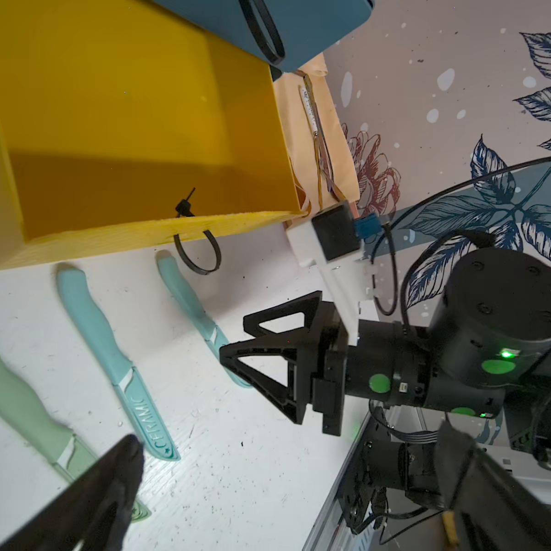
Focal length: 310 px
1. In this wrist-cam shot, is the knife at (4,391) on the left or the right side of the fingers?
Left.
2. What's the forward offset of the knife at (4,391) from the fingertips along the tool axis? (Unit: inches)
2.9 inches.
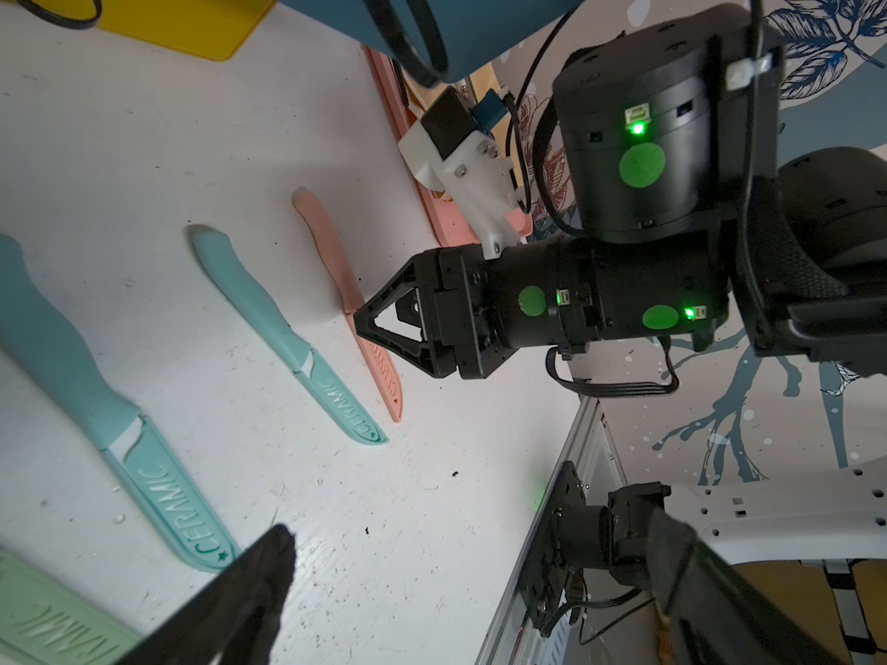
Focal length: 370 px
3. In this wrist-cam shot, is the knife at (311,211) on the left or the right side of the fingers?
Left.
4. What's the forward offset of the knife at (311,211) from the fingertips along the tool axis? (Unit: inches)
8.4 inches.
